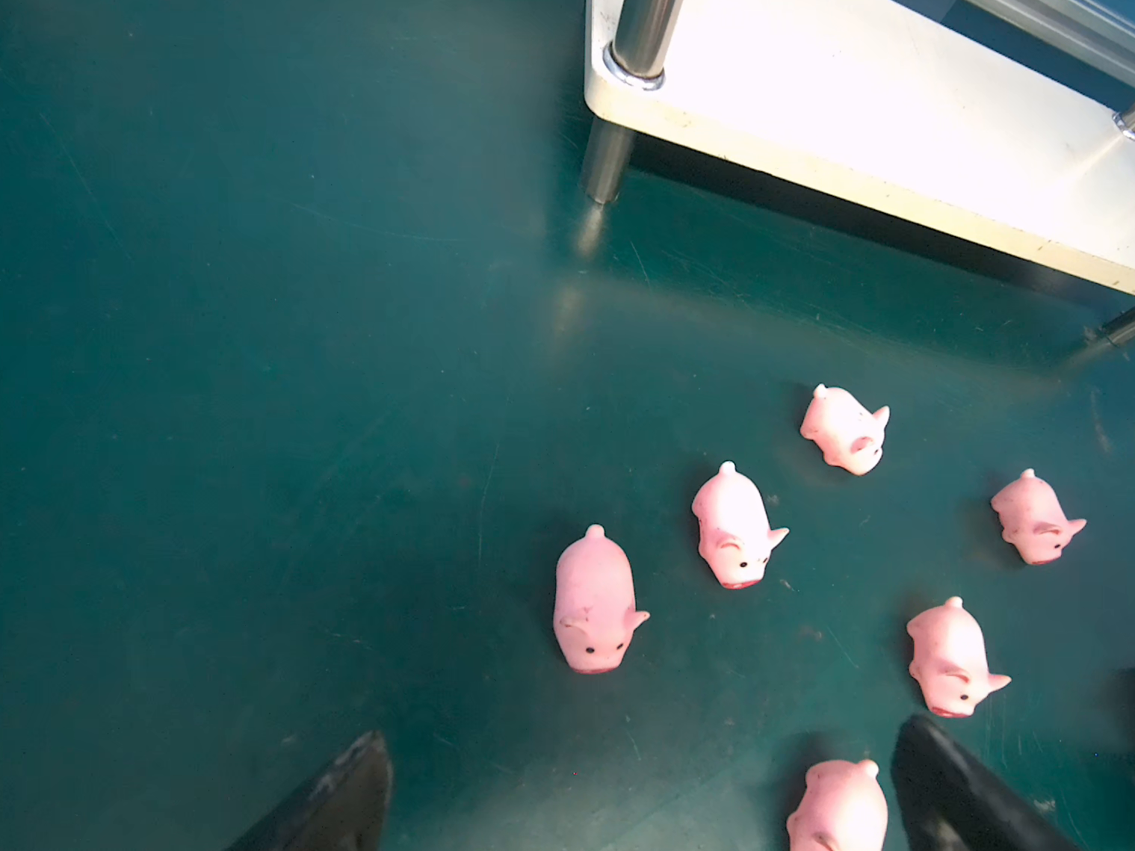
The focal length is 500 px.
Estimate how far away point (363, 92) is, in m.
0.26
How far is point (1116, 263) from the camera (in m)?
0.33
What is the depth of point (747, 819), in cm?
19.7
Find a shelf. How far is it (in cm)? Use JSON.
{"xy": [901, 119], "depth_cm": 30.5}
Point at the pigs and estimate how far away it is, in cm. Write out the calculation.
Pixel: (594, 608)
Edges: (553, 616), (633, 585)
Apparent size = sqrt((633 - 553)^2 + (616 - 585)^2) = 86 px
Real size ≈ 3.1 cm
Depth = focal length * real size / apparent size = 500 * 3.1 / 86 = 18.0 cm
